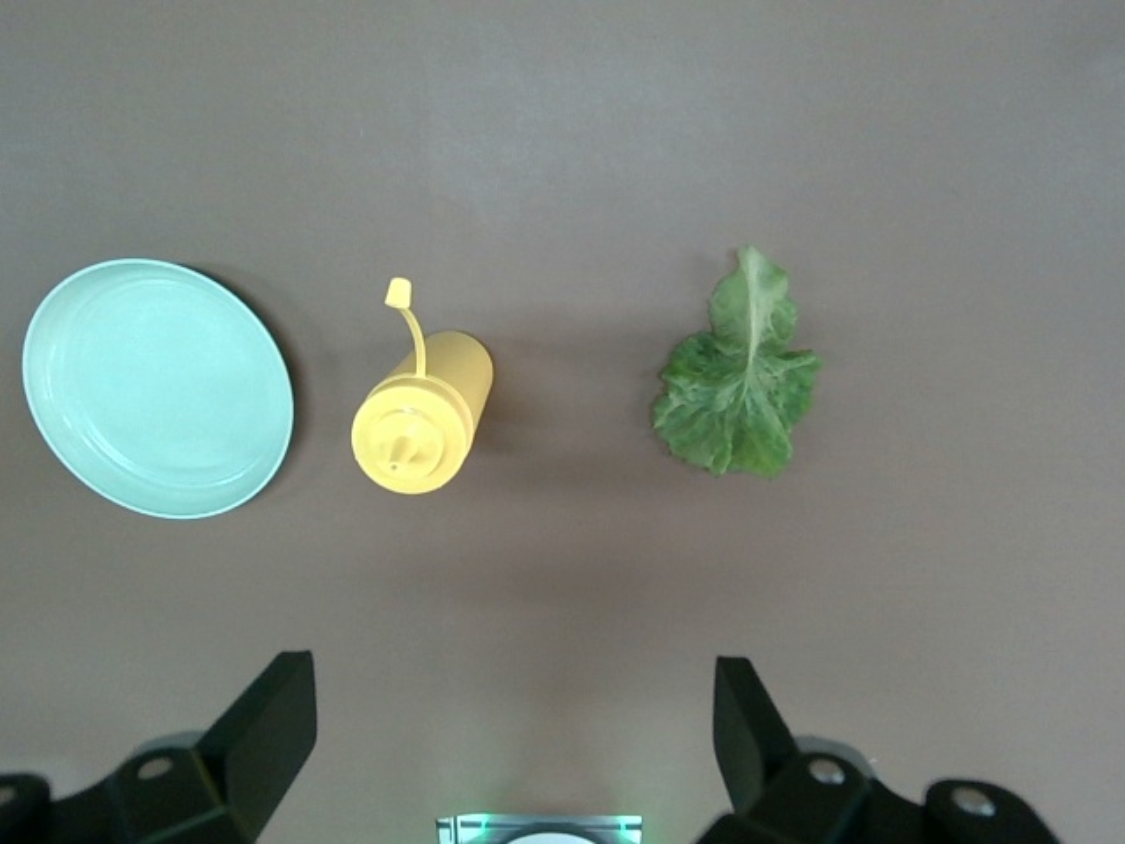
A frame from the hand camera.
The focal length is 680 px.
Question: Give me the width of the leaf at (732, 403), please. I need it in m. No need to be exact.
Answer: 0.11m

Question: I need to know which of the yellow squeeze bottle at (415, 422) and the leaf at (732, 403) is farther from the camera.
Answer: the leaf

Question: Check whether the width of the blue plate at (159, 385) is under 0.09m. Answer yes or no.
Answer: no

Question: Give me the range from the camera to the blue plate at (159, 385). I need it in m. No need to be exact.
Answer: 0.52m

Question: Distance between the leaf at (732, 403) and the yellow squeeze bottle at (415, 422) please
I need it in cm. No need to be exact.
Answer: 25cm

